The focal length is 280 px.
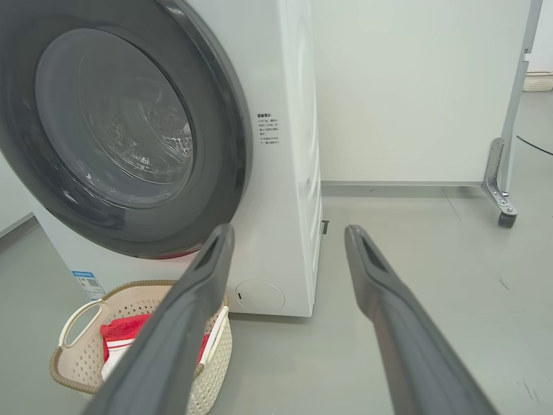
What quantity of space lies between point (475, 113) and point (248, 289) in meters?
0.850

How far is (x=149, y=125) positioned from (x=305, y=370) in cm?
53.1

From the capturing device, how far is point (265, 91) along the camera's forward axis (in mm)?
392

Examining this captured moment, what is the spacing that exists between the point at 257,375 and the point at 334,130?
781mm

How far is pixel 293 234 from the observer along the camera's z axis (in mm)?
498

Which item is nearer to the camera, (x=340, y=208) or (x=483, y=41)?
(x=483, y=41)

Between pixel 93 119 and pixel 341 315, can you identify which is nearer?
pixel 93 119

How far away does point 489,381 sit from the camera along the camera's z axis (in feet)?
1.536

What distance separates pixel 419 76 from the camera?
0.848 metres

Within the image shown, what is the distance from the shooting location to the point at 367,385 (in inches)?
19.35

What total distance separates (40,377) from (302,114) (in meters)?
0.766

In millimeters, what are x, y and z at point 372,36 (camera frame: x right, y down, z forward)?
(270, -482, 823)

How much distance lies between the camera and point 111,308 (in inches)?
22.43

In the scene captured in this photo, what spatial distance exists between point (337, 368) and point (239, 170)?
421 mm

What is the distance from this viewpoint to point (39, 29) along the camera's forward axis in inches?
15.80

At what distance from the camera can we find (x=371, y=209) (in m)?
1.040

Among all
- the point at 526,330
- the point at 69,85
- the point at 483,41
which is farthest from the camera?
the point at 483,41

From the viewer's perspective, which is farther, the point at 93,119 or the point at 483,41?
the point at 483,41

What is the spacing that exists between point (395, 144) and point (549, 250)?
1.740ft

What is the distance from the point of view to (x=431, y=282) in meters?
0.696

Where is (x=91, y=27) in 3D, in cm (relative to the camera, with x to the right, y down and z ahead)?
(-25.3, -24.5, 39.1)

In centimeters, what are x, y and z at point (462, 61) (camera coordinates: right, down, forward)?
(52.0, -40.9, 80.3)

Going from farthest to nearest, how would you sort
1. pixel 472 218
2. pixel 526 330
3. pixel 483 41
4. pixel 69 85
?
pixel 472 218, pixel 483 41, pixel 526 330, pixel 69 85
